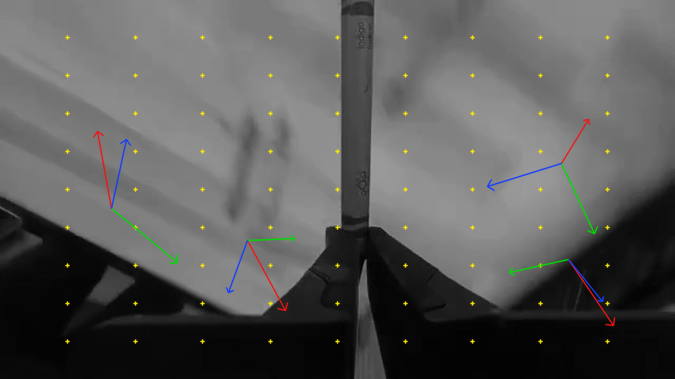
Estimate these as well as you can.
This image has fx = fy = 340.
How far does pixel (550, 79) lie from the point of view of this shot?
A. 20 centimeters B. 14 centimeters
A.

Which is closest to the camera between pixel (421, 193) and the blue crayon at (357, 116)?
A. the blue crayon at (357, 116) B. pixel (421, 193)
A.

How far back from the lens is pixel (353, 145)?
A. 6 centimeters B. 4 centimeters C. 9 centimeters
C.

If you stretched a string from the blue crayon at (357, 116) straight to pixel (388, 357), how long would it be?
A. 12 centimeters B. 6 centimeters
B.

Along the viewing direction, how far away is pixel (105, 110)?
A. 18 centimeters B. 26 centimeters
B.

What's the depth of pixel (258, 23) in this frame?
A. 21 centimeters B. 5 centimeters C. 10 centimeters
A.

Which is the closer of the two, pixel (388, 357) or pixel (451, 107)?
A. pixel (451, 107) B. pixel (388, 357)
B.

